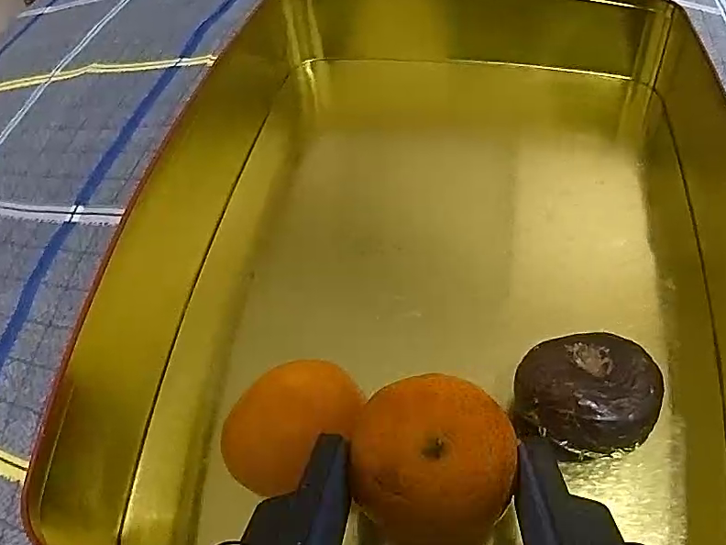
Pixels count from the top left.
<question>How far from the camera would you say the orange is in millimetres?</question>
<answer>about 108 millimeters</answer>
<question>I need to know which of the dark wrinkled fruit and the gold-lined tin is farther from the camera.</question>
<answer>the gold-lined tin</answer>
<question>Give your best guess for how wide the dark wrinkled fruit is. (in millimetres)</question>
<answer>about 39 millimeters</answer>
